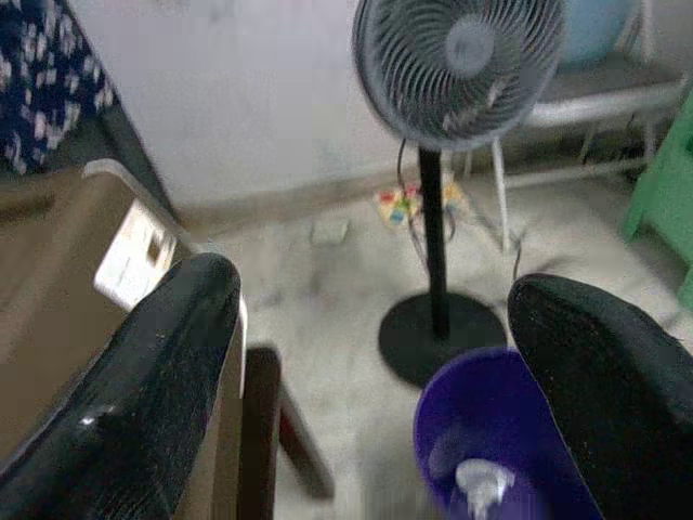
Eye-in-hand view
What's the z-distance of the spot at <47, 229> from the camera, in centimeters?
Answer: 29.7cm.
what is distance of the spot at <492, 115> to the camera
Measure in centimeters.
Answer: 57.4cm.
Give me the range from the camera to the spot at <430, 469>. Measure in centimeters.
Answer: 67.9cm.
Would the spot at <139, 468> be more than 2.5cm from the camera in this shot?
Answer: Yes.
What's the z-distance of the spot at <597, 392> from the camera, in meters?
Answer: 0.071m.
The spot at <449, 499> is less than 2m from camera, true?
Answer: Yes.
